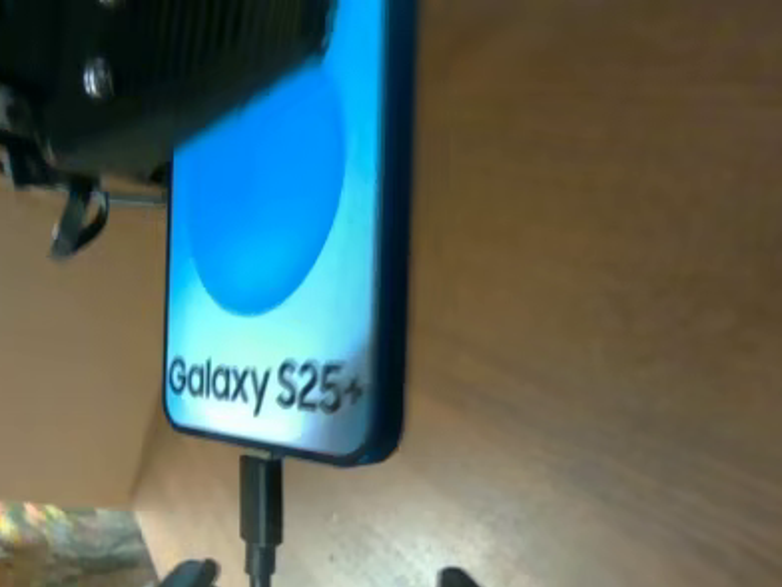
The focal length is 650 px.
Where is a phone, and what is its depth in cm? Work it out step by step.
Position in the image: (286, 296)
Edges: (281, 452), (294, 73)
Size in the image = sqrt((294 - 281)^2 + (452 - 73)^2) = 379 px
Real size: about 7.2 cm
Distance from the camera = focal length * real size / size in the image = 650 * 7.2 / 379 = 12.3 cm
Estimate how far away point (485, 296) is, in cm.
39.2
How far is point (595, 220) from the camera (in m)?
0.33
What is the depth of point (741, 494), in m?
0.25
